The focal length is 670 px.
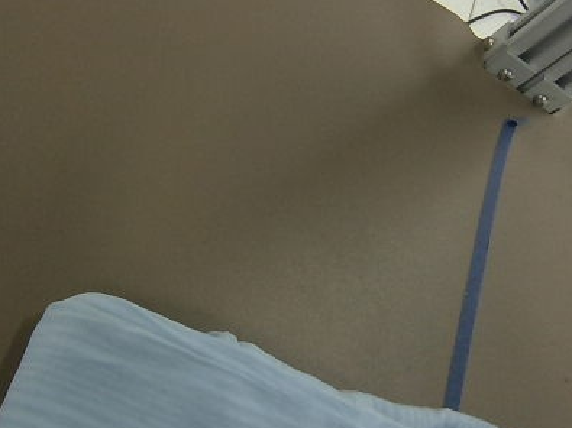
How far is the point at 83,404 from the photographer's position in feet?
0.893

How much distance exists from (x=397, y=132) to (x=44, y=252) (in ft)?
0.749

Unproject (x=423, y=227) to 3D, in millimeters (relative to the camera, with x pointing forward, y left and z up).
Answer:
(399, -80, -8)

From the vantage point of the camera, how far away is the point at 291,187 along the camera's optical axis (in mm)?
366

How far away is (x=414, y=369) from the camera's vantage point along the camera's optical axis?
0.357m

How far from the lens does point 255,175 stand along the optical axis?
35.8cm

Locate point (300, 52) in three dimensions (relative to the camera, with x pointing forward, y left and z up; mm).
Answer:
(408, -9, 98)

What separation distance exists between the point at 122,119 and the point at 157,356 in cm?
11.9

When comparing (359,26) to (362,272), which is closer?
(362,272)

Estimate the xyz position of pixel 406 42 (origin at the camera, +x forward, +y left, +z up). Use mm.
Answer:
(458, -81, 117)

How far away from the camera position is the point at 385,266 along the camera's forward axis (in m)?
0.375

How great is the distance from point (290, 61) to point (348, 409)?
20.1 centimetres

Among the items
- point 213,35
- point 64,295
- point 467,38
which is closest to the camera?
point 64,295

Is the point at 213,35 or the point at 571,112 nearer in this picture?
the point at 213,35

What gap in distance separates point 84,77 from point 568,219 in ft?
1.071

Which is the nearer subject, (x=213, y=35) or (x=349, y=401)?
(x=349, y=401)

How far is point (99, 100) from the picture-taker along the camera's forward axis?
33.1cm

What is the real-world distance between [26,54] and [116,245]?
106 millimetres

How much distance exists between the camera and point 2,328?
27.1 cm

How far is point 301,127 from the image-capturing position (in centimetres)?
38.5

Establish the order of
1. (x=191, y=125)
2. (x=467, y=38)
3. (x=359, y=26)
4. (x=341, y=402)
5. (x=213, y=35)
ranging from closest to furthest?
(x=341, y=402) < (x=191, y=125) < (x=213, y=35) < (x=359, y=26) < (x=467, y=38)

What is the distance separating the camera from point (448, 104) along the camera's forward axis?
451 millimetres

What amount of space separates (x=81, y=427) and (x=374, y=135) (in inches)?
9.32
